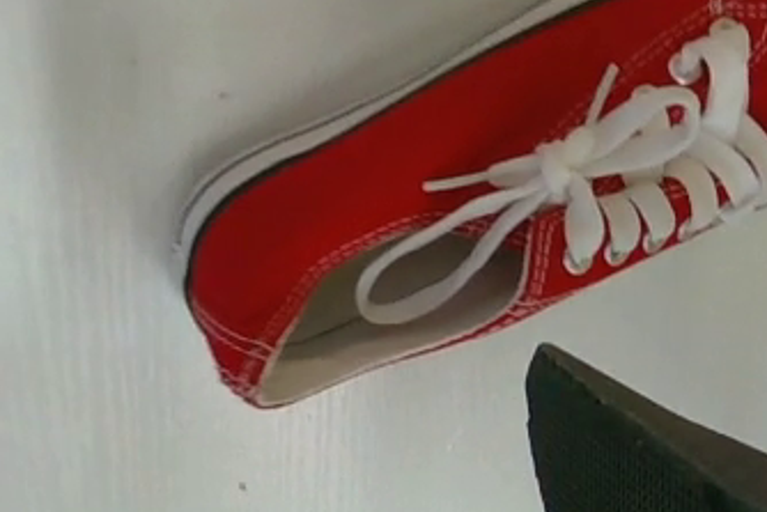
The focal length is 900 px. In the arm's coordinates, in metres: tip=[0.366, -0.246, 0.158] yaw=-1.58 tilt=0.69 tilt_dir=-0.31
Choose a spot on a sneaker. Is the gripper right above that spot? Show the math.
Sneaker: pixel (524, 196)
Going straight down, the gripper lands at: (150, 213)
Offset right in the picture ≈ 0.096 m
Offset up in the picture ≈ 0.011 m
Picture right, in the arm's axes = (cos(yaw), sin(yaw)) = (cos(-1.58), sin(-1.58)) = (-0.009, -1.000)
Picture up, in the arm's axes = (-sin(yaw), cos(yaw)) = (1.000, -0.009)
Move = offset right × picture right + offset up × picture up = 0.096 × (-0.009, -1.000) + 0.011 × (1.000, -0.009) = (0.010, -0.096) m
Target = tip + move = (0.366, -0.246) + (0.010, -0.096) = (0.376, -0.342) m
Distance to move = √(0.010² + (-0.096)²) = 0.097 m
Lined up (within 0.02 m)? 0.097 ≥ 0.02, so no
